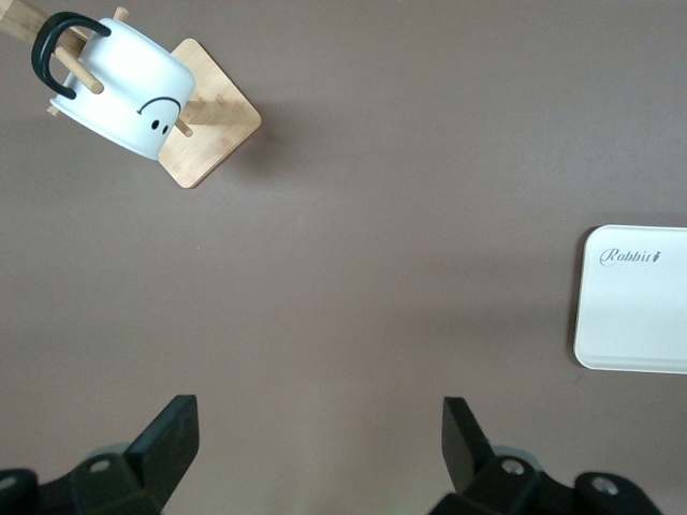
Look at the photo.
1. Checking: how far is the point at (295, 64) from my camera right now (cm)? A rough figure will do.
It's roughly 61 cm from the lens.
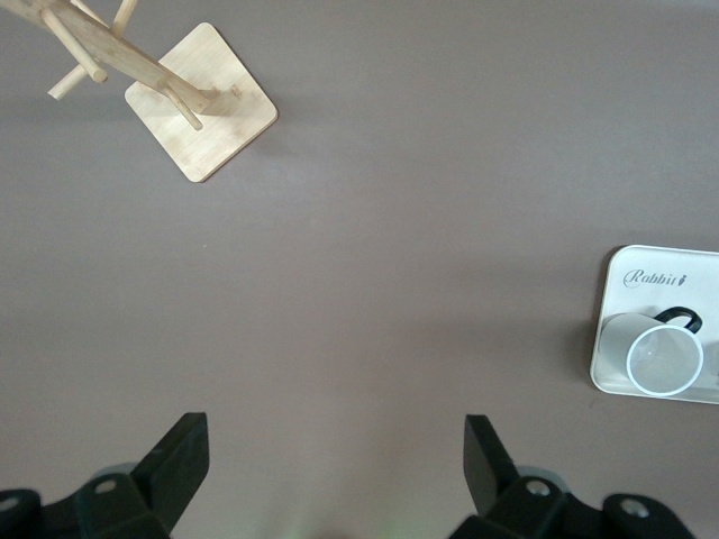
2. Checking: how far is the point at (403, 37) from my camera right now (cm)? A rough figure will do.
It's roughly 59 cm from the lens.
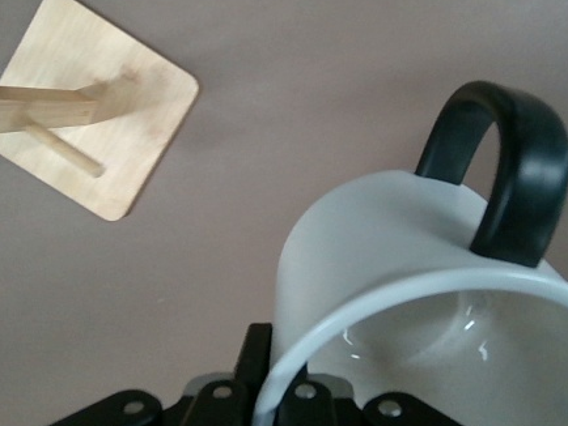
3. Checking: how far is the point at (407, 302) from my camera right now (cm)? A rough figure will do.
It's roughly 20 cm from the lens.
